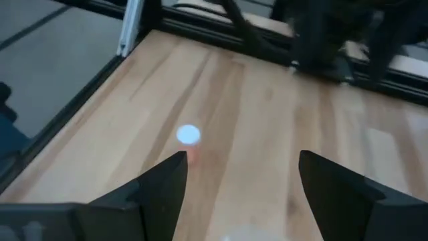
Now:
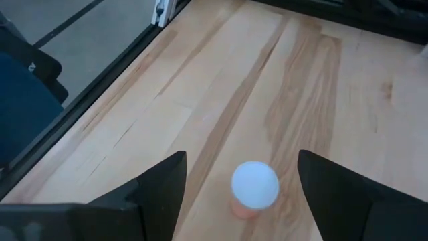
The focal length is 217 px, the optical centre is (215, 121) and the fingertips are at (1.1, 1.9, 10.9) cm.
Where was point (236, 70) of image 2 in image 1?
[178, 85]
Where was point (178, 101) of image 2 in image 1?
[141, 106]
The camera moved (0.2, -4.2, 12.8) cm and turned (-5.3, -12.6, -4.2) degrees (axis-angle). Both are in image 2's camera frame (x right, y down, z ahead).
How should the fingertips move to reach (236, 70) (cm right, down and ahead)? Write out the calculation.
In image 1: (178, 85)
Lens distortion: small
With the camera's turn undone = (178, 85) rotated by (5.3, 12.6, 4.2) degrees = (229, 64)
Shift in x = 229 - 236 = -7 px, too small to triangulate
Depth ≈ 24.5 cm
Right of the camera = (x - centre x) * depth / focal length = (236 - 215) * 24.5 / 217 = 2.4 cm
Down from the camera = (y - centre y) * depth / focal length = (70 - 121) * 24.5 / 217 = -5.8 cm
Offset = (right, down, depth) - fingertips = (2.4, -5.8, 24.5) - (1.1, 1.9, 10.9) = (1.3, -7.7, 13.6) cm
Would the fingertips close on that exact spot? no
